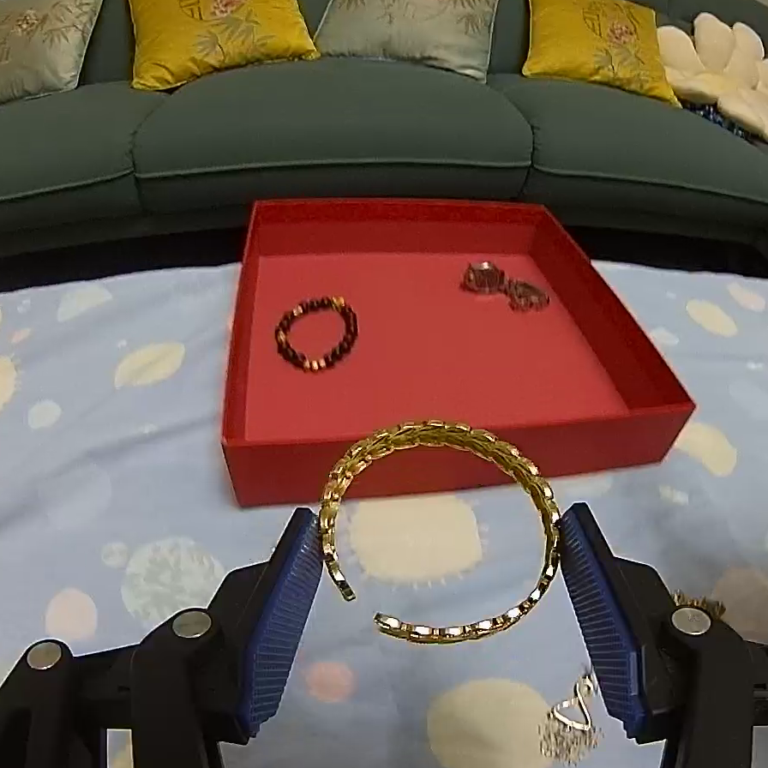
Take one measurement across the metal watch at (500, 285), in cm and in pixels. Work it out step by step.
Physical size: about 6.7 cm
Edges: (465, 271), (547, 304)
Size in pixels = sqrt((547 - 465)^2 + (304 - 271)^2) = 88 px
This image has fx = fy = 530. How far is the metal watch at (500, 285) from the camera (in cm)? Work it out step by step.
Depth = focal length * physical size / size in pixels = 530 * 6.7 / 88 = 40.4 cm
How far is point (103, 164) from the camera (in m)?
0.697
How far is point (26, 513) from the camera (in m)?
0.209
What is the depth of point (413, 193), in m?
0.887
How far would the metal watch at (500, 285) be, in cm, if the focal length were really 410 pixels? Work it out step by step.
Depth = focal length * physical size / size in pixels = 410 * 6.7 / 88 = 31.2 cm
